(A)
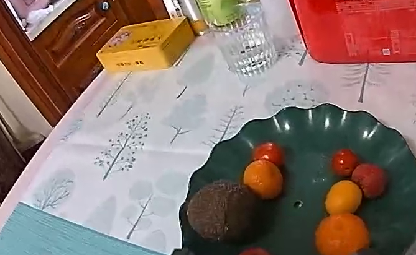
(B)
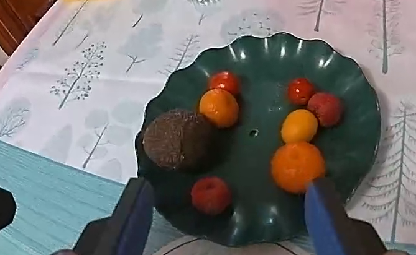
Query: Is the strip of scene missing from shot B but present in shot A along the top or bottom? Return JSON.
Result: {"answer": "top"}
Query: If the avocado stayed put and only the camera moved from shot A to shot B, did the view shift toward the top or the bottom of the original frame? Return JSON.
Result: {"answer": "the bottom"}
